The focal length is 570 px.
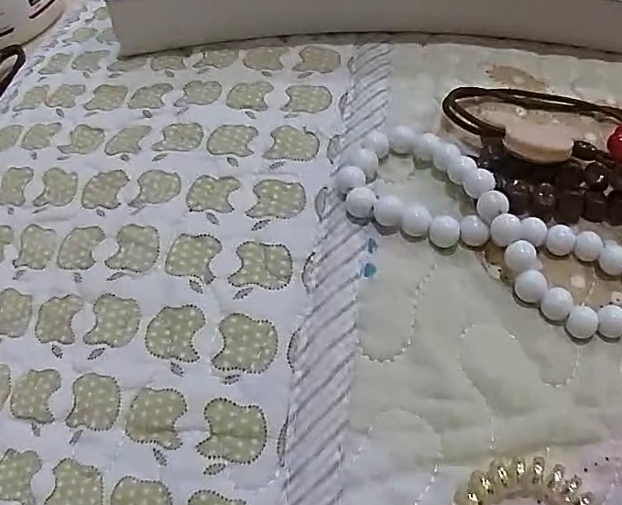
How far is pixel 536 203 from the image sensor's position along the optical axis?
17.3cm

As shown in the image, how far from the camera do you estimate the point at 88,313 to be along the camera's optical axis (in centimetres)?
17.3

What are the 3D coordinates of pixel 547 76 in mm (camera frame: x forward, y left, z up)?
(217, -93, 79)

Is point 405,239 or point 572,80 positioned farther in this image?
point 572,80

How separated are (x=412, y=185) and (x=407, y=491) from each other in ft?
0.327

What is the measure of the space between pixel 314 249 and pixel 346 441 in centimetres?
6.1

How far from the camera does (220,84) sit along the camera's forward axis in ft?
0.753

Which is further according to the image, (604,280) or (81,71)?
(81,71)

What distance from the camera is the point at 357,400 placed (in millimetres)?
145

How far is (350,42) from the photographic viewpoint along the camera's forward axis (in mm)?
238

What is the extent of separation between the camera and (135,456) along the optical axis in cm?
14.4

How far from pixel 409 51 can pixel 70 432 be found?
7.52 inches

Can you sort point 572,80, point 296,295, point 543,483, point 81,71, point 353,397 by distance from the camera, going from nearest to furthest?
point 543,483 < point 353,397 < point 296,295 < point 572,80 < point 81,71

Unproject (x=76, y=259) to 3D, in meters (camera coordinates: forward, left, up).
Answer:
(0.186, 0.082, 0.002)

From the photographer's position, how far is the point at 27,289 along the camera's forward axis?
0.601 ft

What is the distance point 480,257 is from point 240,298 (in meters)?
0.073

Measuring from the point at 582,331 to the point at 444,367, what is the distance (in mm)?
41

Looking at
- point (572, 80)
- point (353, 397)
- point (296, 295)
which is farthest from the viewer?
point (572, 80)

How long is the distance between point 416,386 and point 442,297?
2.9 cm

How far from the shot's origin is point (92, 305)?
6.86 inches

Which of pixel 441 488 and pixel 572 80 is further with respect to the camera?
pixel 572 80

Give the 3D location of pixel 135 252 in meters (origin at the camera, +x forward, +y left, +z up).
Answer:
(0.183, 0.059, 0.003)

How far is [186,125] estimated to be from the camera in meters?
0.217
